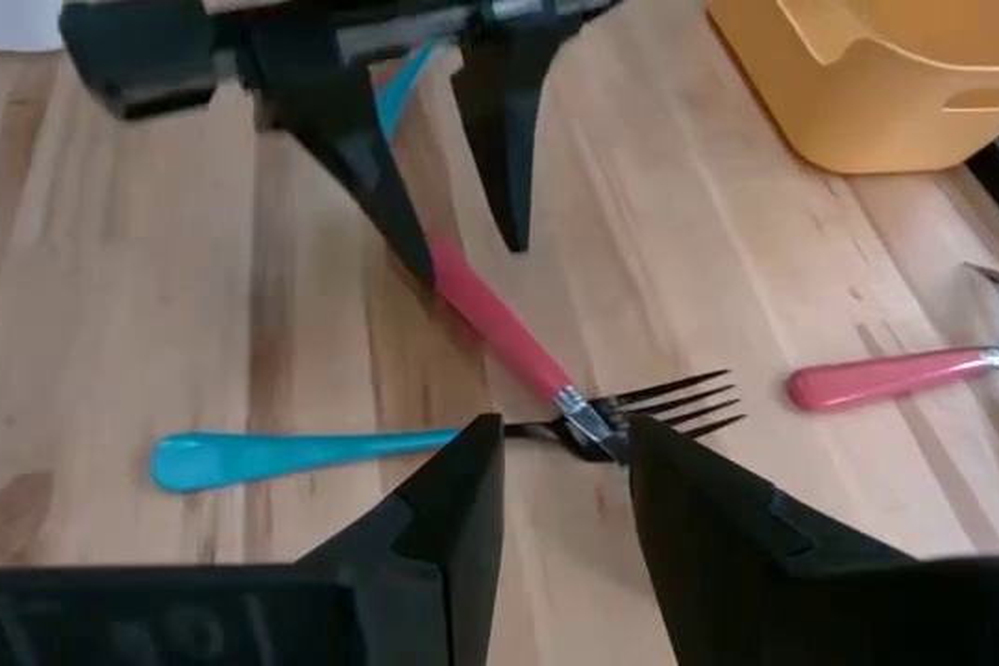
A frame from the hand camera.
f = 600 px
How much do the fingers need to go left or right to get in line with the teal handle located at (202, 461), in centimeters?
Best guess: 11.5 centimeters left.
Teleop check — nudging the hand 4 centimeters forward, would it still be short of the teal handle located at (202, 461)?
yes
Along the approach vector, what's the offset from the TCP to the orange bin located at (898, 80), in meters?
0.204 meters or so.
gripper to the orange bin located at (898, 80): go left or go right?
For the orange bin located at (898, 80), it's right.
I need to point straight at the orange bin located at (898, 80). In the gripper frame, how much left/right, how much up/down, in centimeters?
Move 16.6 centimeters right and 6.8 centimeters up.
